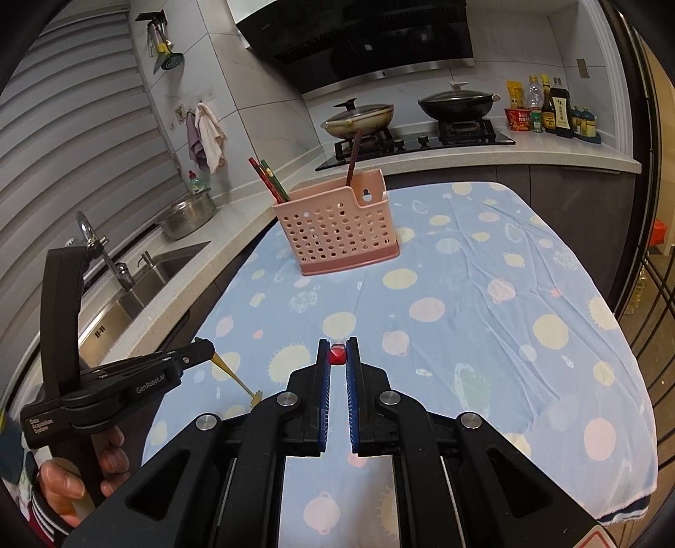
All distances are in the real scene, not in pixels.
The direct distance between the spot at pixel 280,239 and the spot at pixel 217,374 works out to 0.40 m.
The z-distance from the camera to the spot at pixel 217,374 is 0.34 m.
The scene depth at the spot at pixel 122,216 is 0.77 m.
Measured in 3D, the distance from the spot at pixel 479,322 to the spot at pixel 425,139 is 0.75 m.
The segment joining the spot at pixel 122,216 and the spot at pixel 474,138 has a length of 1.40 m.
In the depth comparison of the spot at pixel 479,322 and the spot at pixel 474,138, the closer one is the spot at pixel 479,322.
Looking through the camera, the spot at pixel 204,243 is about 0.69 m away.
